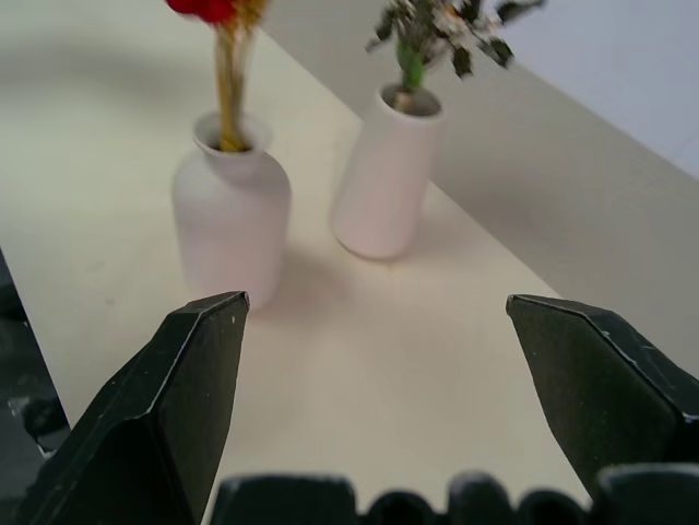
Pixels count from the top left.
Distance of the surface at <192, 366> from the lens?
6.9 centimetres
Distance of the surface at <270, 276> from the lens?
32.7 centimetres
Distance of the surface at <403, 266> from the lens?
41.9 centimetres
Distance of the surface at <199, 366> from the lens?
7.2 centimetres
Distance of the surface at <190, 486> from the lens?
6.6 centimetres
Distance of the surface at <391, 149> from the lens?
34.6 centimetres
